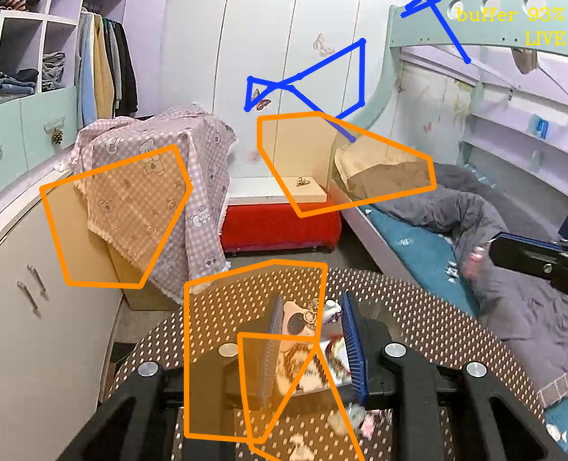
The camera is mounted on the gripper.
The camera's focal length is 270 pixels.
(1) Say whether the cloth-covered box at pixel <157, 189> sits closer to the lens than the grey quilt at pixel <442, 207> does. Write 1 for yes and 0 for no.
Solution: 1
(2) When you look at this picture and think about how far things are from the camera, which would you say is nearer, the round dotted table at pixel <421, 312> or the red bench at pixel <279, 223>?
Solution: round dotted table
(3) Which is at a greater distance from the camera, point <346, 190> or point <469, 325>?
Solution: point <346, 190>
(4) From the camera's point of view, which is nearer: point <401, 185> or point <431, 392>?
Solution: point <431, 392>
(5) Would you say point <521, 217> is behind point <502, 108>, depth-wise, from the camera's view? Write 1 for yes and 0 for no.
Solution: 0
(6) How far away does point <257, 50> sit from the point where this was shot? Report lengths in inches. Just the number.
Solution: 50.7
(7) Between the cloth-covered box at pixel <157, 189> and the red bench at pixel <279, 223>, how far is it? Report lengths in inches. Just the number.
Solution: 29.7
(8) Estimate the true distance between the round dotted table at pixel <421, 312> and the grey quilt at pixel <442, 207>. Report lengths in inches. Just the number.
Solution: 35.7
